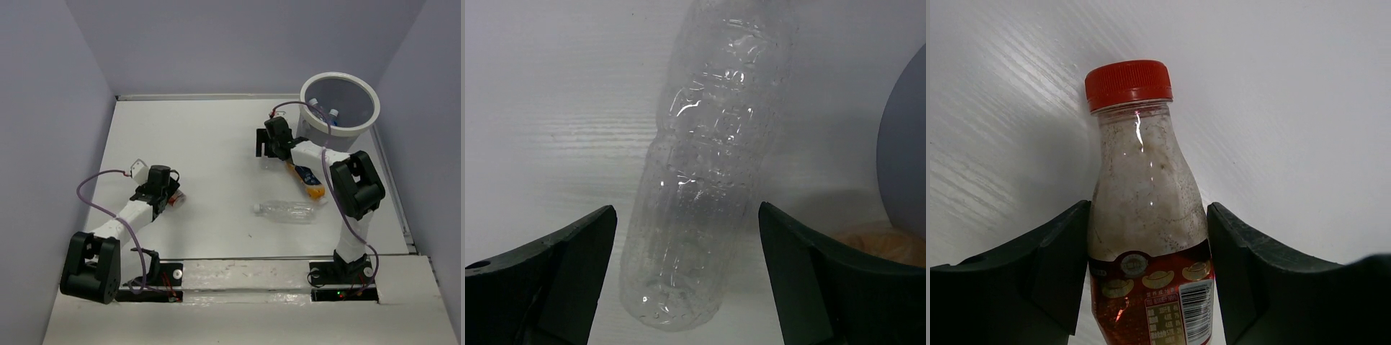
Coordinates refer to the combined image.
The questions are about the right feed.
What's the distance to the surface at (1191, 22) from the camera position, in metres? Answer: Approximately 0.169 m
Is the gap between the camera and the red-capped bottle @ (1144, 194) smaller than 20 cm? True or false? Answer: True
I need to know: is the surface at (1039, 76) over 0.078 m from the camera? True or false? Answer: True
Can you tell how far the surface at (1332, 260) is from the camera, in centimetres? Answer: Approximately 24.5 cm
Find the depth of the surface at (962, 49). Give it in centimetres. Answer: Approximately 13.2 cm
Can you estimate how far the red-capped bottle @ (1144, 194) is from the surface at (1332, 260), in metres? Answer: Approximately 0.211 m
